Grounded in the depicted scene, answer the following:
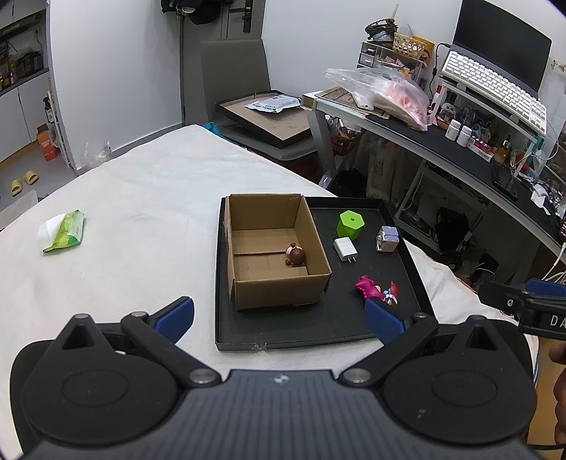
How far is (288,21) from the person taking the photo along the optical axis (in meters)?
0.872

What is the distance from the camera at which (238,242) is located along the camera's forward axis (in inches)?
19.85

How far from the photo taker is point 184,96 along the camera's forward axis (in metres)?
1.552

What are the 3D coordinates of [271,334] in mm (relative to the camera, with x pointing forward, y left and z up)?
(394, 14, -155)

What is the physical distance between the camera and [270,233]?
53.3 cm

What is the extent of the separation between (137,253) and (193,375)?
1.595 feet

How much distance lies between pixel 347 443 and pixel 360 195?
3.239 feet

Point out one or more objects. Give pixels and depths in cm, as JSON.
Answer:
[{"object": "white cloth-covered counter", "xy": [149, 219], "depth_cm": 53.3}]

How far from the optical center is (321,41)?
0.853 metres

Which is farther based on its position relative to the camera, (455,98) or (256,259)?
(455,98)

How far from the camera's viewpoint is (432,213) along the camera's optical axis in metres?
0.888

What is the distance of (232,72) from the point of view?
3.065ft

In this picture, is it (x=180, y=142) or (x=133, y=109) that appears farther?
(x=133, y=109)

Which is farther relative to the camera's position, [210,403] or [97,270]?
[97,270]

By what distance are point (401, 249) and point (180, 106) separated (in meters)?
1.724

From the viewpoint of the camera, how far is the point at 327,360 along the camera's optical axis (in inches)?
14.55

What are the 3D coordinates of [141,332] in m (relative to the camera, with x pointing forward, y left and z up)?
(0.076, 0.047, -0.033)

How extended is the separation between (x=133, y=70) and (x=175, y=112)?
1.556 ft
